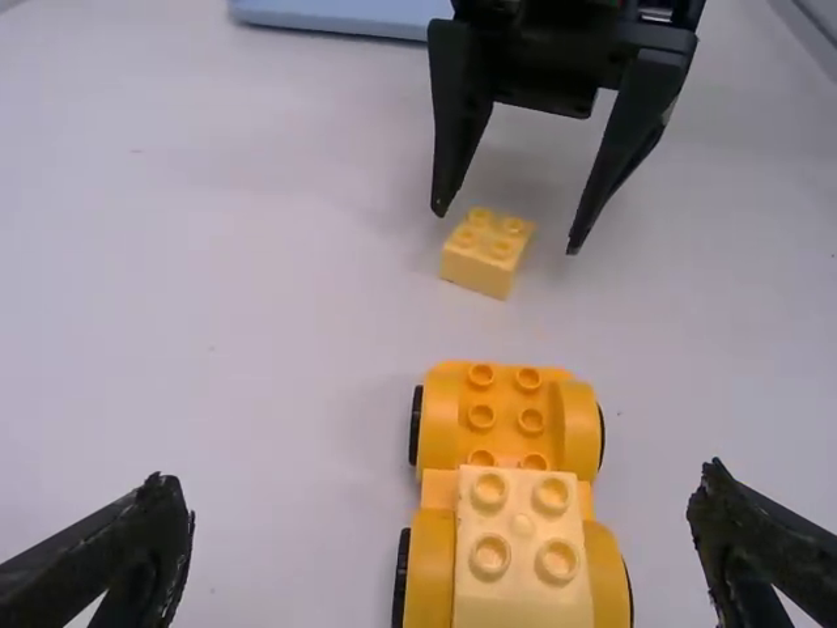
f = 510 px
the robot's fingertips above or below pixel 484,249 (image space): below
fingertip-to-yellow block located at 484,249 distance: 0.147 m
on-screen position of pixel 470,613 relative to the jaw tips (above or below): below
